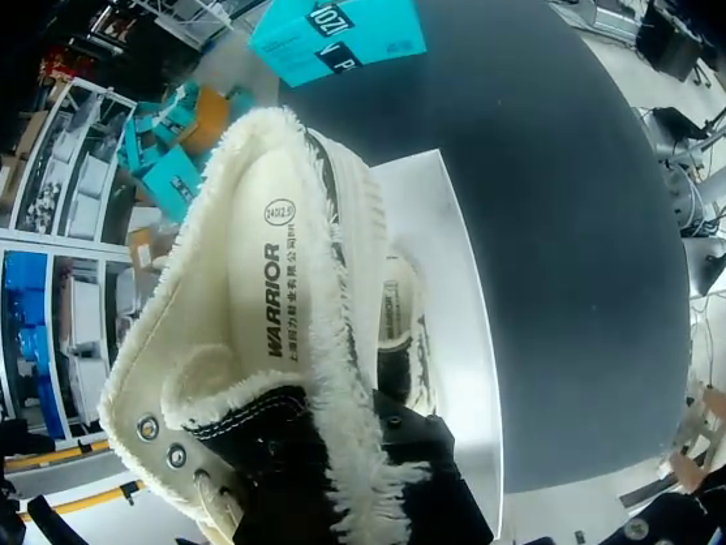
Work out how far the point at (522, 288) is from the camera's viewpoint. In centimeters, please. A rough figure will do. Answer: Roughly 30cm.
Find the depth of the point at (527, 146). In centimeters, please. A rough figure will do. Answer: Roughly 31cm.
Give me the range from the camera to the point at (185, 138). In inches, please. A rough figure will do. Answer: Roughly 47in.
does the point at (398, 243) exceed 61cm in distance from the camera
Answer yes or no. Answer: No.
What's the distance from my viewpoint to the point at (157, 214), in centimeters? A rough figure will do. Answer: Roughly 151cm.
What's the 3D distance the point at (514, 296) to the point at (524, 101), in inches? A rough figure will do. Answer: Roughly 12in.
